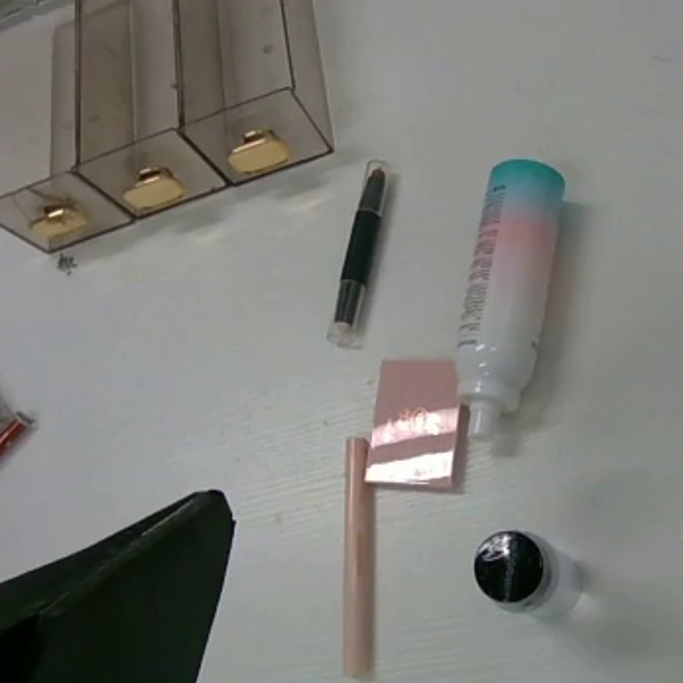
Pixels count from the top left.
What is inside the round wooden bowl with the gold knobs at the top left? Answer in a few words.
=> They're clear boxes, not a wooden bowl
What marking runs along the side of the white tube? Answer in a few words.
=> Lines of dark printed text
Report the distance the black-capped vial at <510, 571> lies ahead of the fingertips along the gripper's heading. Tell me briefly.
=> Something like 7.3 cm.
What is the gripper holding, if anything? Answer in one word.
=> Nothing
